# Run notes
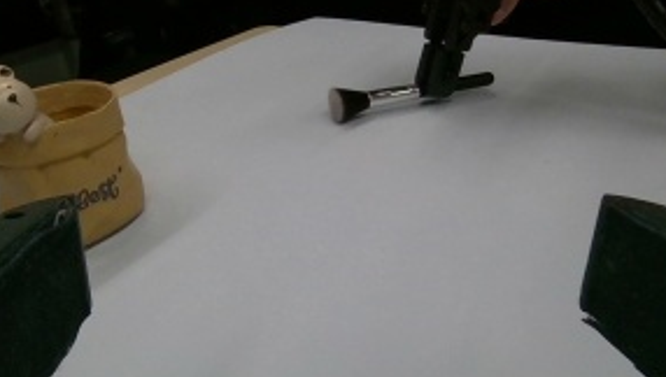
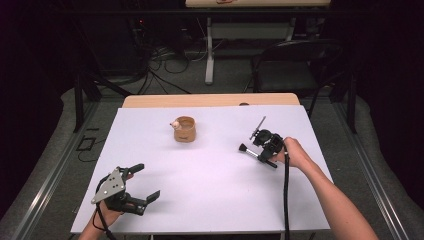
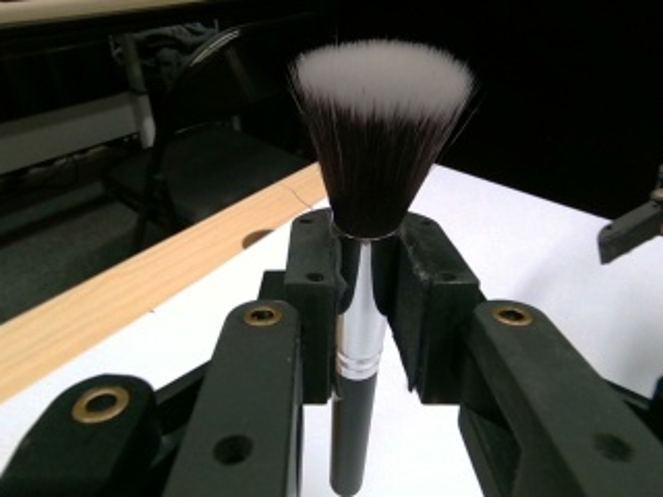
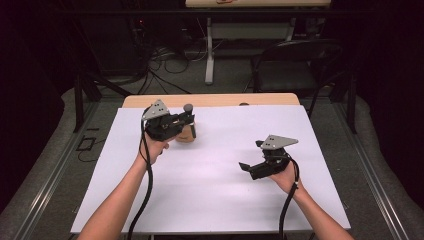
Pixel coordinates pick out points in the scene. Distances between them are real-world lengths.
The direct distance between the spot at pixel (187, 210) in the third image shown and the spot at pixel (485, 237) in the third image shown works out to sixty-one centimetres.
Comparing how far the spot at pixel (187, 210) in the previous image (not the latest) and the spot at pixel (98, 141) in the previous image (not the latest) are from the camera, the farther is the spot at pixel (98, 141) in the previous image (not the latest).
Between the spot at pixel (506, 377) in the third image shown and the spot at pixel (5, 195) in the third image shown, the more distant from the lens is the spot at pixel (5, 195) in the third image shown.
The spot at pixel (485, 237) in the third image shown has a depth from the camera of forty-six centimetres.
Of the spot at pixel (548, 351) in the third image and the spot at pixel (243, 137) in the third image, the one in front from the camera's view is the spot at pixel (548, 351) in the third image.
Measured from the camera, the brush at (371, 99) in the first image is forty-two centimetres away.
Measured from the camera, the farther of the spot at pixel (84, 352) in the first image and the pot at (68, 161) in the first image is the pot at (68, 161) in the first image.
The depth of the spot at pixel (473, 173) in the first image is thirty-five centimetres.
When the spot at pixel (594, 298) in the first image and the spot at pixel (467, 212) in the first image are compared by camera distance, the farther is the spot at pixel (467, 212) in the first image.
